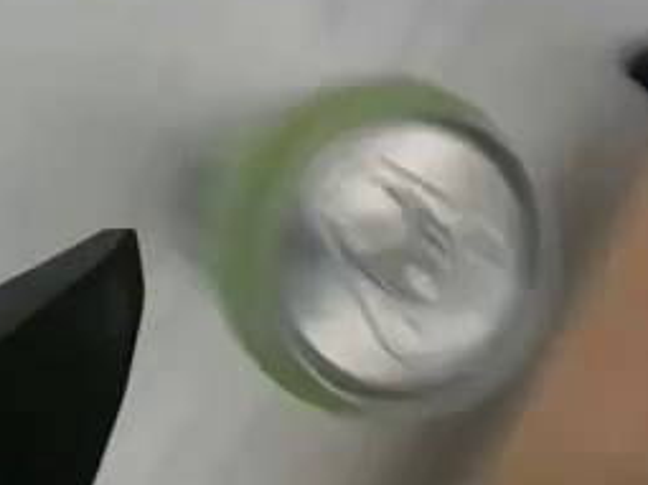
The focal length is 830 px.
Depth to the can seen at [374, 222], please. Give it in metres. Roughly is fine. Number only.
0.15
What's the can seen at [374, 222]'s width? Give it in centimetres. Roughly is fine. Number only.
6
